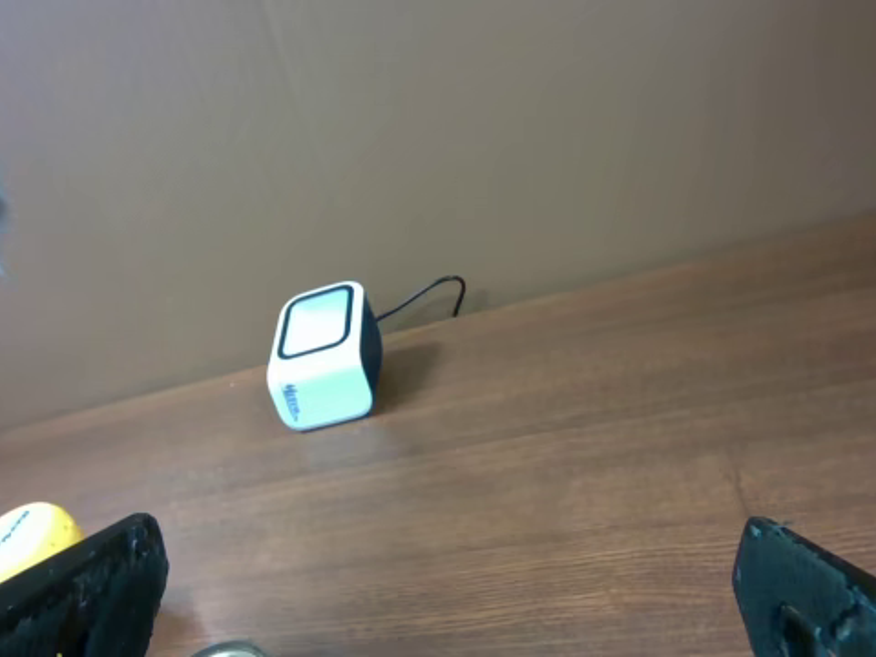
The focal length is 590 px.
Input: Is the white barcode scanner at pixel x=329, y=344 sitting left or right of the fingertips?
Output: Left.
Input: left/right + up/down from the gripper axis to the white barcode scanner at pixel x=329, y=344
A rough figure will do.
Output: Left 11 cm, then down 16 cm.
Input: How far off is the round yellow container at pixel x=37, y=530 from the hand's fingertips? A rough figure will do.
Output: Approximately 35 cm.
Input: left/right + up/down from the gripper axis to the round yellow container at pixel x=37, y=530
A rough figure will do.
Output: Left 24 cm, then down 18 cm.
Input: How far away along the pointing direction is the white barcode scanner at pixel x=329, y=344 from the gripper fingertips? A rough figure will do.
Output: Approximately 39 cm.
